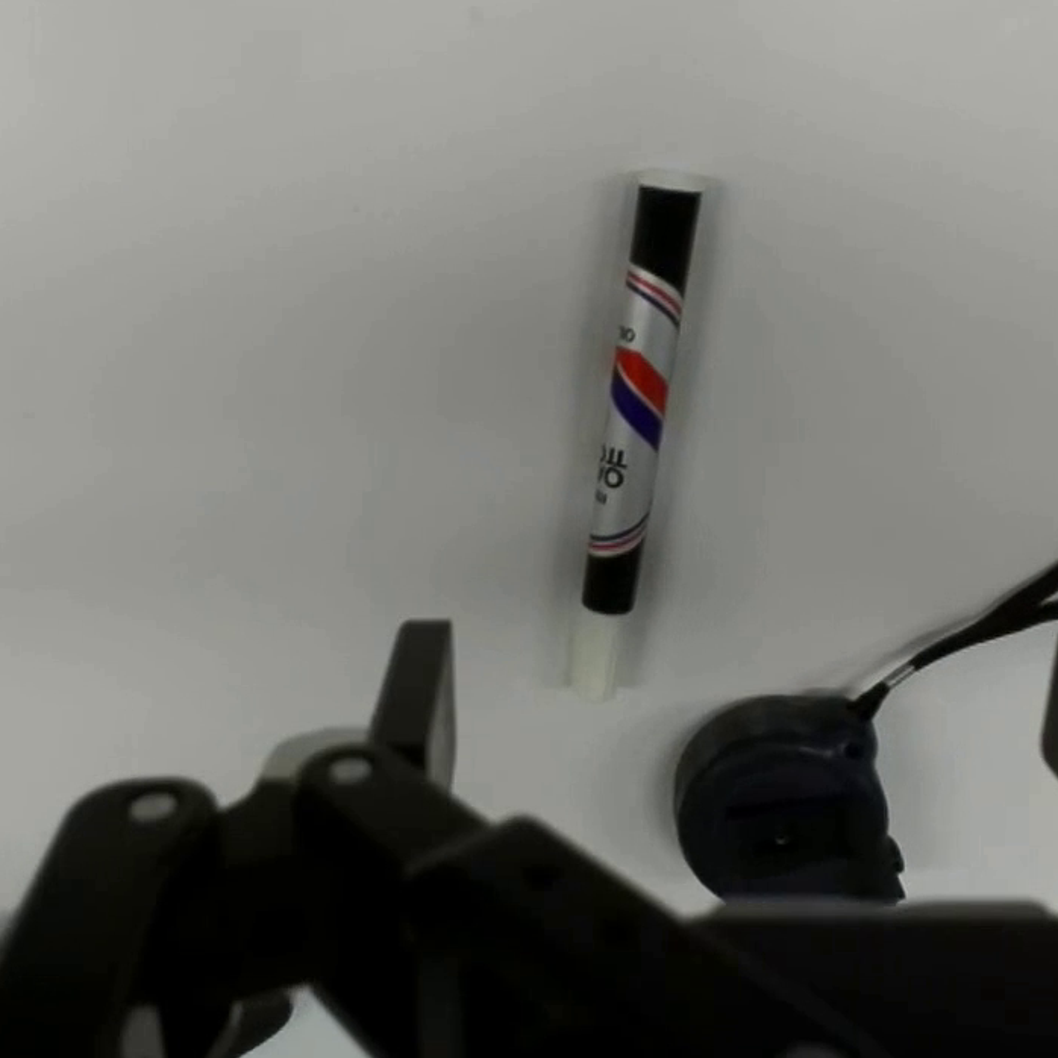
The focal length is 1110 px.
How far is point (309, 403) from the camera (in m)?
0.305
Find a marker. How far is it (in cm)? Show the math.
Pixel: (634, 435)
Opposite edges: (590, 694), (670, 185)
Apparent span = √((670 - 590)² + (694 - 185)²) = 515 px
Actual span ≈ 14.6 cm
Depth = focal length · actual span / apparent span = 1110 · 14.6 / 515 = 31.5 cm
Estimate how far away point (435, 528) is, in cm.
31.8
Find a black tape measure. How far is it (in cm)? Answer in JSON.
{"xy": [782, 793], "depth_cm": 31.3}
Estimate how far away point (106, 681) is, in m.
0.336
